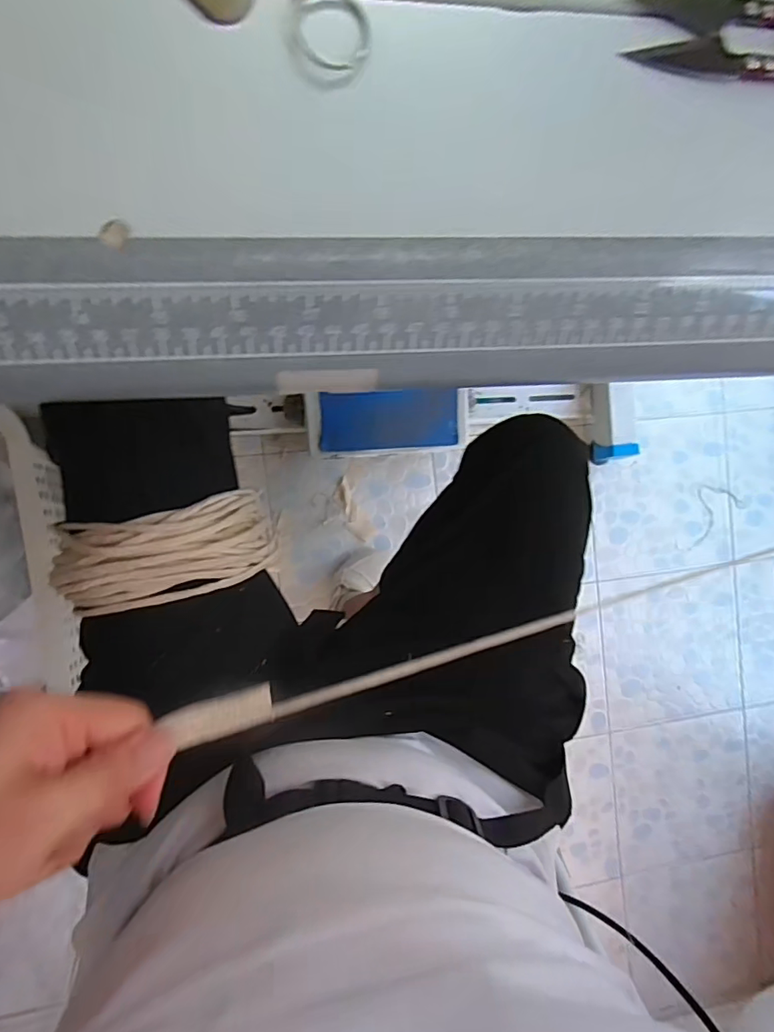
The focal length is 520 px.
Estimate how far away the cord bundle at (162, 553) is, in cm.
36.0
